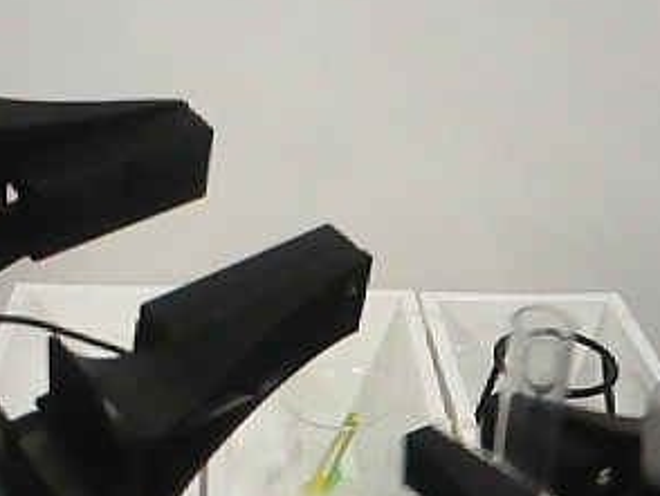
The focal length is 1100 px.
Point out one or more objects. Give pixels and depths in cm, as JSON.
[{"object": "glass beaker in middle bin", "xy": [333, 494], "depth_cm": 80.1}]
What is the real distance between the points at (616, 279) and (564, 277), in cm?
4.4
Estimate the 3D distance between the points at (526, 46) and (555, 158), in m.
0.097
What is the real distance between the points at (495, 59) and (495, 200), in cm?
11.7
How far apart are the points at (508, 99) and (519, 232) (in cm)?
11.3
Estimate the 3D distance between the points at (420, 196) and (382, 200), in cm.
3.1
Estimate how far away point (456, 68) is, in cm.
84.8
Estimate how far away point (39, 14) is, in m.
0.835
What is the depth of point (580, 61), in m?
0.848
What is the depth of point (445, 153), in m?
0.876
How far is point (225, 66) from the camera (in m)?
0.854
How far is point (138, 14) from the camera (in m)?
0.836
